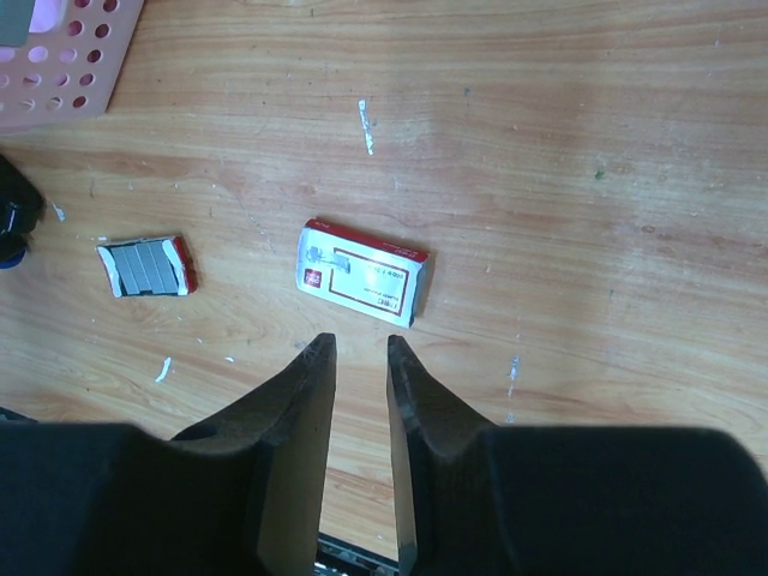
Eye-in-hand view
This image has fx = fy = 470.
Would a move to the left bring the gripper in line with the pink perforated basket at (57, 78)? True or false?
True.

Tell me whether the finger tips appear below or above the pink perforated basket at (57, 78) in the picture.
Below.

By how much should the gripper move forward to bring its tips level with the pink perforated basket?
6.1 inches.

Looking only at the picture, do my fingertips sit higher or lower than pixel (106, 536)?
Higher.

